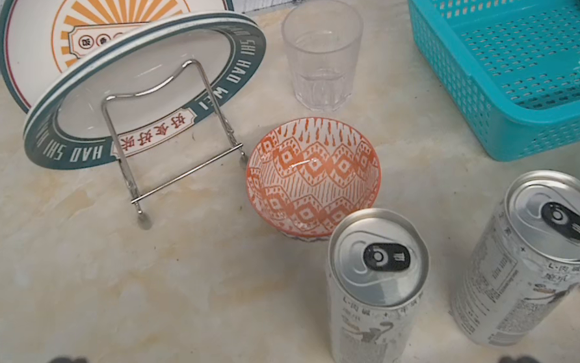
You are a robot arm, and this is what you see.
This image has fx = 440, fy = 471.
**Question:** Which is nearer to the camera, would you say: the point at (568, 352) or the point at (183, 194)?
A: the point at (183, 194)
B: the point at (568, 352)
**Answer:** B

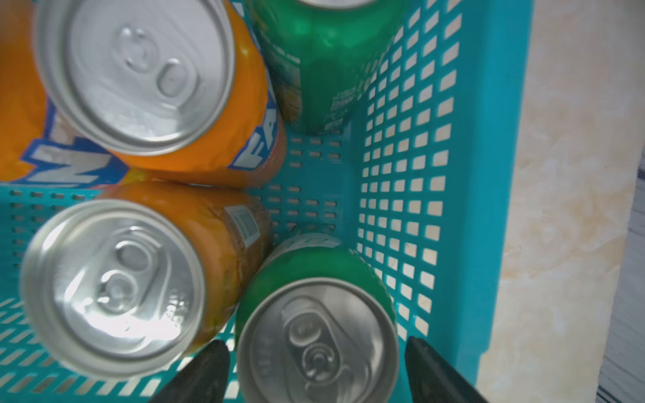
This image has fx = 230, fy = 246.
**Question:** Which is nearer to the camera, would you say: the point at (511, 294) or the point at (183, 30)?
A: the point at (183, 30)
B: the point at (511, 294)
**Answer:** A

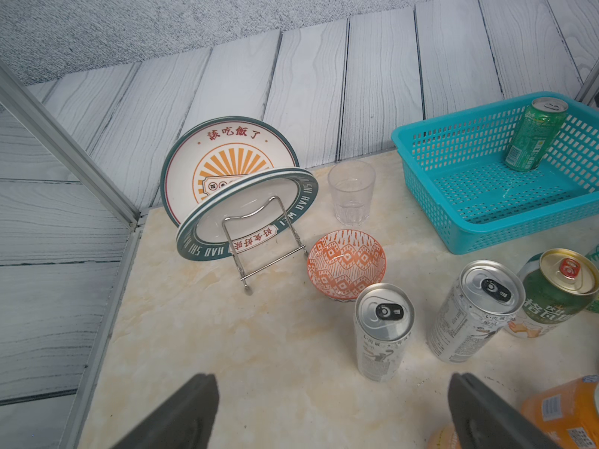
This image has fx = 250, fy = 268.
**Question:** Which is nearer to the camera, would you say: the point at (282, 261) or the point at (431, 295)?
A: the point at (431, 295)
B: the point at (282, 261)
**Answer:** A

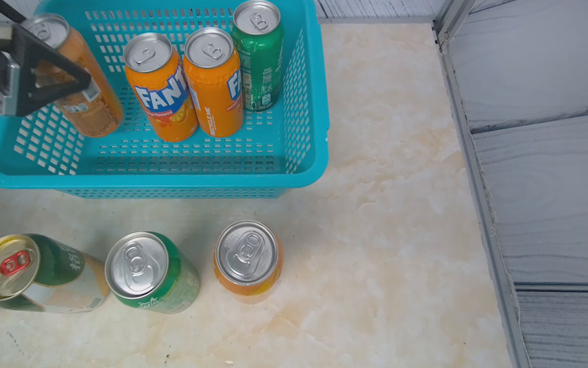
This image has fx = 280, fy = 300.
**Question:** Which is nearer to the camera, would you say: the point at (336, 76) or the point at (148, 63)?
A: the point at (336, 76)
B: the point at (148, 63)
**Answer:** B

